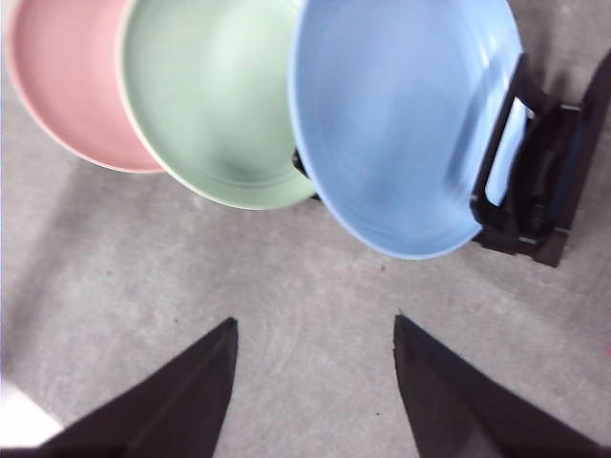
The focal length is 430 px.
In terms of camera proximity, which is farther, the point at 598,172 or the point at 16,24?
the point at 16,24

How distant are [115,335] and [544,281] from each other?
39.0 cm

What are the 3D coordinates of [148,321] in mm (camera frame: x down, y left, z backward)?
(92, 161, -423)

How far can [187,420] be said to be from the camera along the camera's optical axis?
0.283 feet

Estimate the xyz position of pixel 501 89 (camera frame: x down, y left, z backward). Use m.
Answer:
(-0.099, -0.135, -0.309)

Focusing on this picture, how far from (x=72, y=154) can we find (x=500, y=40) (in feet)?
1.662

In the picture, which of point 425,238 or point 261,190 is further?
point 261,190

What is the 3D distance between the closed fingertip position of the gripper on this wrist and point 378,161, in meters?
0.174

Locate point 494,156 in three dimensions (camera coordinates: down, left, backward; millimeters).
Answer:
(-43, -109, -260)

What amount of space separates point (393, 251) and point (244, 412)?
199mm

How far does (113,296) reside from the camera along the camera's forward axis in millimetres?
451

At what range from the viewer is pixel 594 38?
1.089ft

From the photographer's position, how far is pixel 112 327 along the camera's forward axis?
0.439 m

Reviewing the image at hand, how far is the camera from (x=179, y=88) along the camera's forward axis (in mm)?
325

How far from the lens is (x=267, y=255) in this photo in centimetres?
39.0

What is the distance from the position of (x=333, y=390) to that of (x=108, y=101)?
1.079ft

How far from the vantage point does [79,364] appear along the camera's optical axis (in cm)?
44.2

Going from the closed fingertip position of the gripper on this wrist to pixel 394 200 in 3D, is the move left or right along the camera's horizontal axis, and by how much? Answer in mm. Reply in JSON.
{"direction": "right", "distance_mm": 53}

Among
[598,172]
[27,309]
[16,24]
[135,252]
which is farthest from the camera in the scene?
[27,309]

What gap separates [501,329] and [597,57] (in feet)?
0.720

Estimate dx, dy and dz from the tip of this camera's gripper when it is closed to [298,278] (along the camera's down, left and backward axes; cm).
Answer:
(1.4, 1.4, -24.8)

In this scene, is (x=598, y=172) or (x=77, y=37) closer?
(x=598, y=172)

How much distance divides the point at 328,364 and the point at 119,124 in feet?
0.955

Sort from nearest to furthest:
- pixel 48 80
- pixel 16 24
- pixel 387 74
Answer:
1. pixel 387 74
2. pixel 16 24
3. pixel 48 80

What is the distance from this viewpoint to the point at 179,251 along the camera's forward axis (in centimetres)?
43.2

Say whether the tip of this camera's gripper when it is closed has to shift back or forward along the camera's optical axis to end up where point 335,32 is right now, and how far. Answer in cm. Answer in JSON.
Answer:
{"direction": "forward", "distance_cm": 12.1}

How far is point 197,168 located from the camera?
1.052 ft
